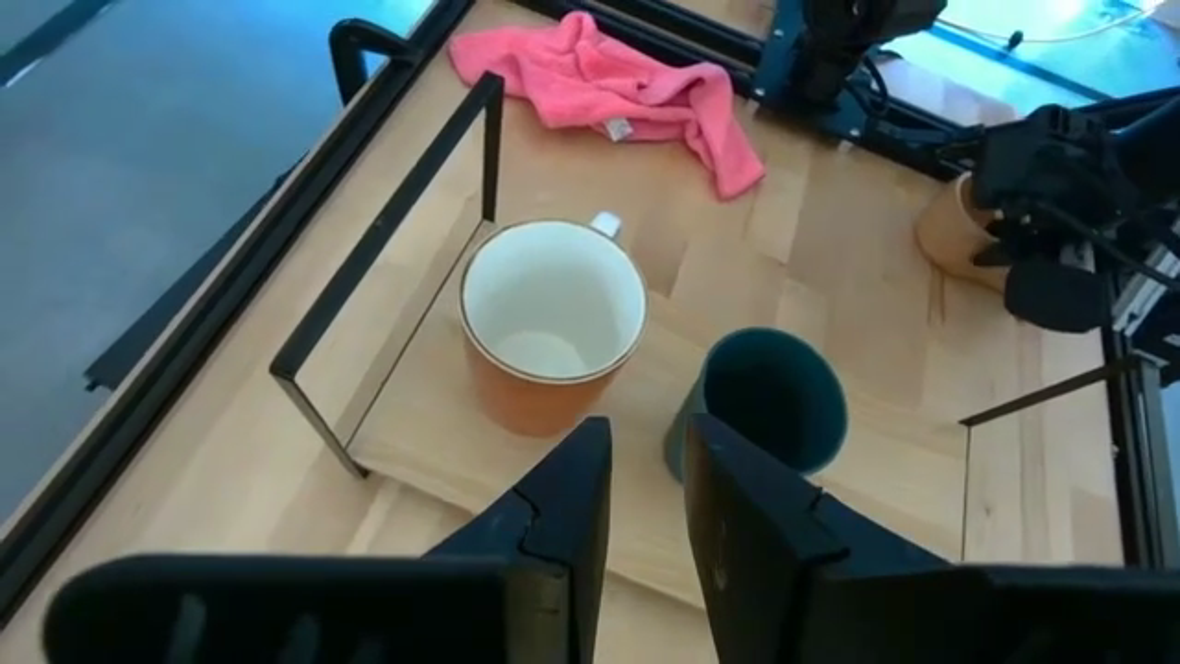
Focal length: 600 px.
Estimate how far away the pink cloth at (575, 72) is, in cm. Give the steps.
Actual span ≈ 29.0 cm
Edge pixels: (478, 33), (750, 144)
Span in pixels = √((750 − 478)² + (144 − 33)²) = 294 px
Distance from the camera = focal length × actual span ÷ span in pixels = 600 × 29.0 ÷ 294 = 59.2 cm
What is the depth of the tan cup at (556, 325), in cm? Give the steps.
Actual span ≈ 8.8 cm
Edge pixels: (465, 337), (645, 315)
Span in pixels = √((645 − 465)² + (337 − 315)²) = 181 px
Distance from the camera = focal length × actual span ÷ span in pixels = 600 × 8.8 ÷ 181 = 29.2 cm
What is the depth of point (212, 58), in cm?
158.5
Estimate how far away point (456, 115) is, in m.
0.309
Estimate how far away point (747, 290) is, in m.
0.524
